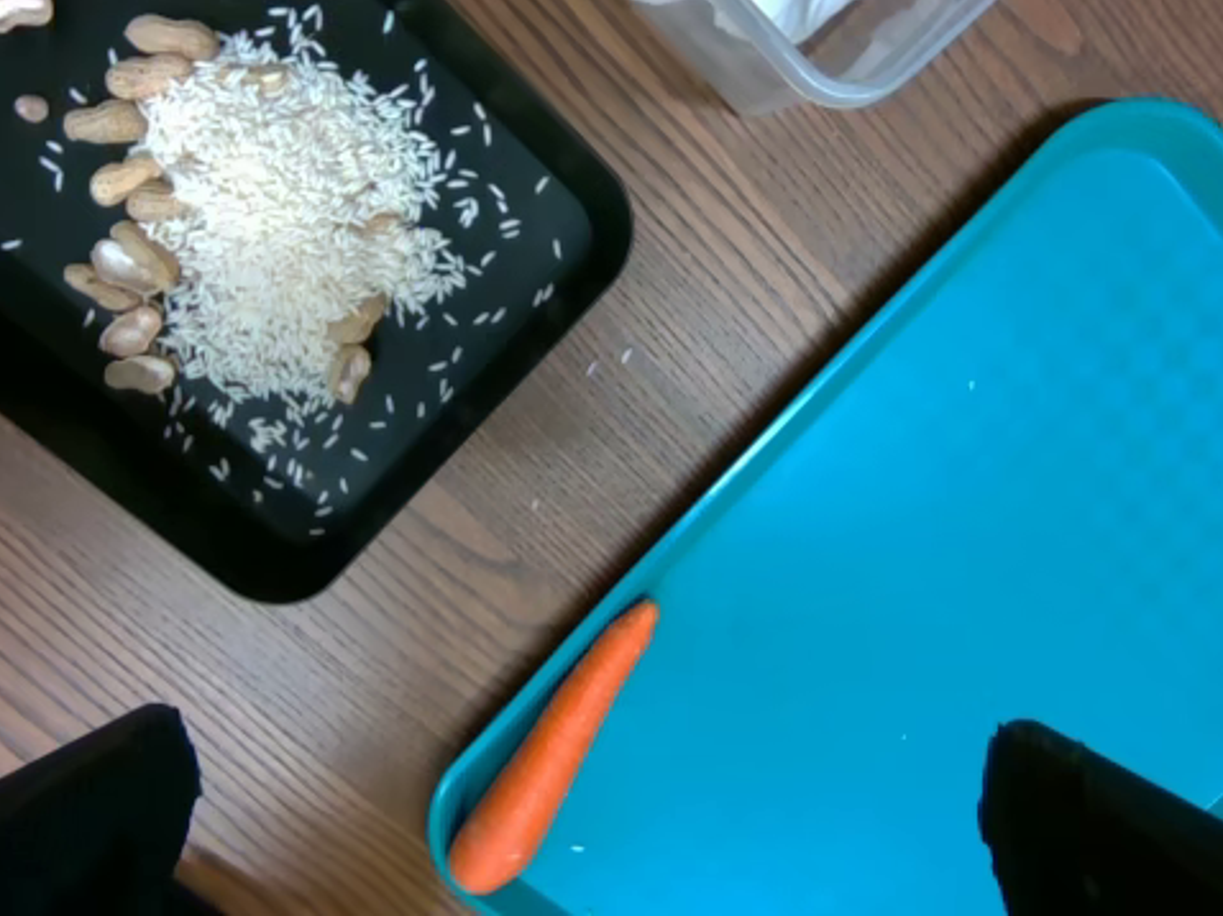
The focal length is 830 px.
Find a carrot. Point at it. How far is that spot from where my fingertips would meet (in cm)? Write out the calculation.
Where the fingertips would meet: pixel (582, 751), depth ≈ 9.5 cm
Carrot: pixel (548, 748), depth ≈ 32.3 cm
Forward = object depth - fingertip depth = 32.3 - 9.5 = 22.8 cm
Right of the fingertips ≈ -1.5 cm
Down from the fingertips ≈ 7.9 cm
Straight-line distance = sqrt(forward^2 + right^2 + down^2) = sqrt(22.8^2 + (-1.5)^2 + 7.9^2) = 24.2 cm
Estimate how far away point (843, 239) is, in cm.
30.8
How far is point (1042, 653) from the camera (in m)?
0.355
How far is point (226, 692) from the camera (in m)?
0.331
